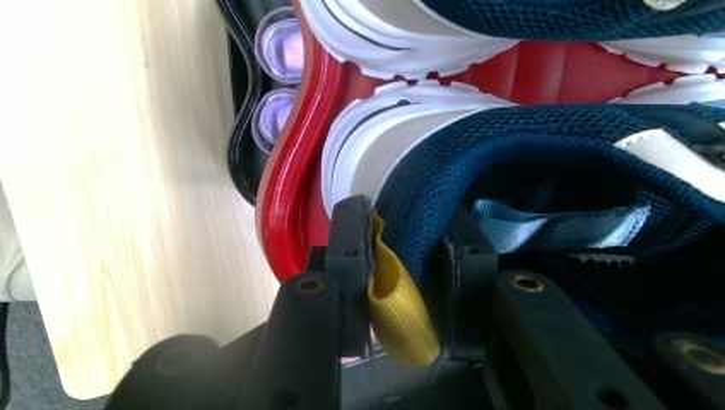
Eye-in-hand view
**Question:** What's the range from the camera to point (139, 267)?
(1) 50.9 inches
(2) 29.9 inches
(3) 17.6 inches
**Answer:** 3

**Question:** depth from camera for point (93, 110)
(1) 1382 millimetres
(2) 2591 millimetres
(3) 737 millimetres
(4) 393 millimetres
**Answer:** 4

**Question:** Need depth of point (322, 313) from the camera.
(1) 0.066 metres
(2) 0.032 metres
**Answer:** 1

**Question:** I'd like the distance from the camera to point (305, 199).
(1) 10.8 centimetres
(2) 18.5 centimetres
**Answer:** 2

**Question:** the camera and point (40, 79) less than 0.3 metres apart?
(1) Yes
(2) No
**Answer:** 2

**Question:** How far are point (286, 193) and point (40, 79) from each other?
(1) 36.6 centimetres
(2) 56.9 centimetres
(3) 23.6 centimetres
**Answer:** 1

